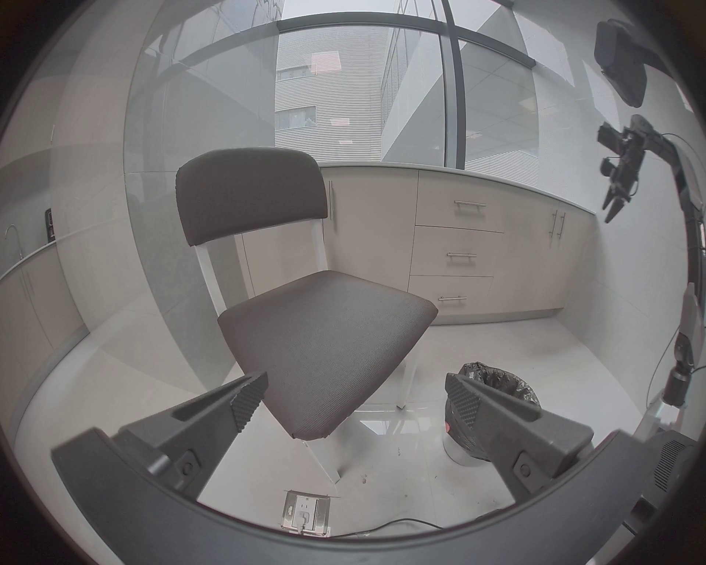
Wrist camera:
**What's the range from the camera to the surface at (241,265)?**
Around 83.2 cm.

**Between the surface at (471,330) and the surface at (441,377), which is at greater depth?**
The surface at (471,330).

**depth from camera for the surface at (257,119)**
Around 78.2 cm.

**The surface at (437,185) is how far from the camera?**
Around 66.1 cm.

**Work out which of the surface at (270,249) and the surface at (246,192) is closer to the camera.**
The surface at (246,192).

